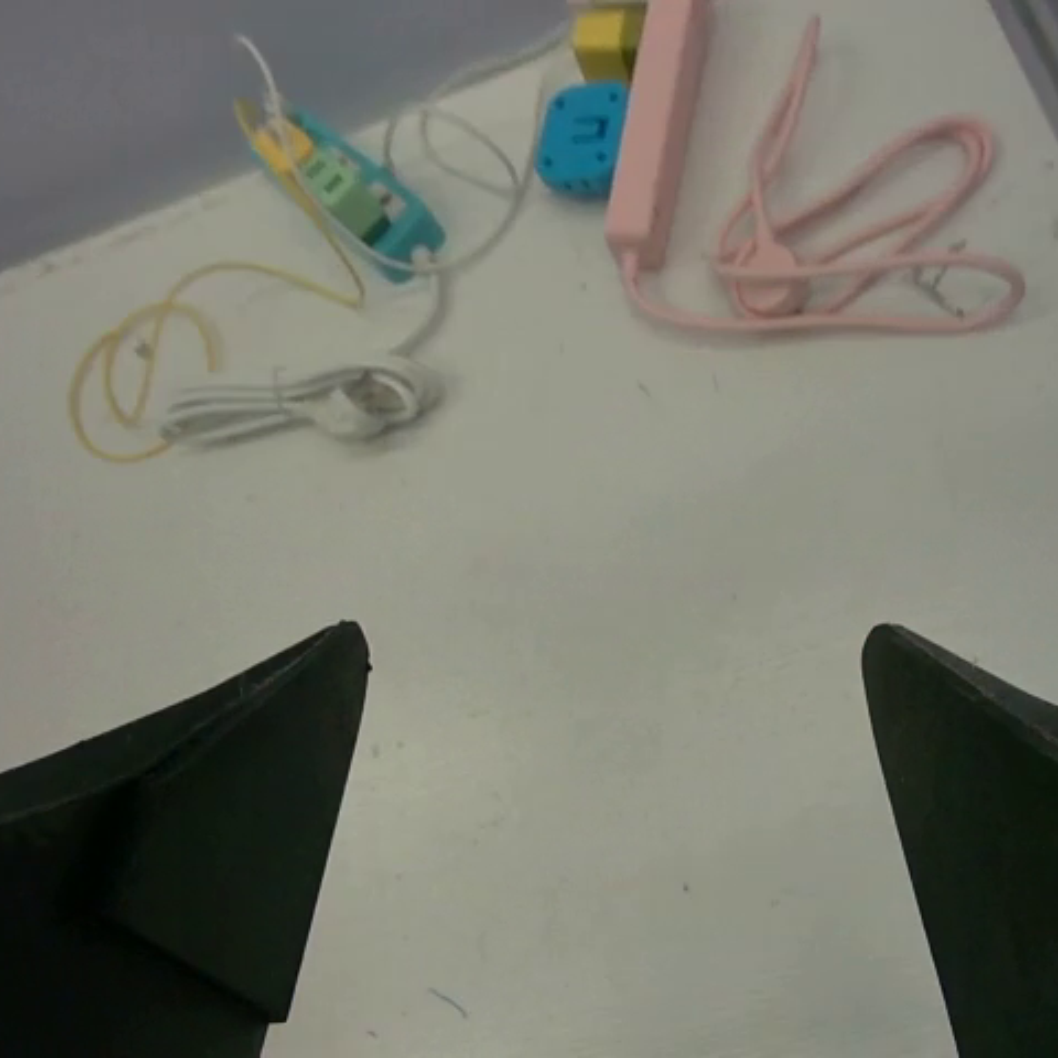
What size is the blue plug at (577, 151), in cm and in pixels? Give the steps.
Physical size ≈ 6.8 cm
Endpoints: (570, 192), (589, 84)
Size in pixels = √((589 - 570)² + (192 - 84)²) = 110 px
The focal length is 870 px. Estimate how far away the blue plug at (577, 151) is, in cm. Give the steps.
Distance = focal length · physical size / size in pixels = 870 · 6.8 / 110 = 53.8 cm
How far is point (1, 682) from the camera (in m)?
0.550
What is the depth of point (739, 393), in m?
0.487
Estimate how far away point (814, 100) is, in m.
0.527
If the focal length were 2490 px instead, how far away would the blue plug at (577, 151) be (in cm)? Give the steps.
Distance = focal length · physical size / size in pixels = 2490 · 6.8 / 110 = 153.9 cm
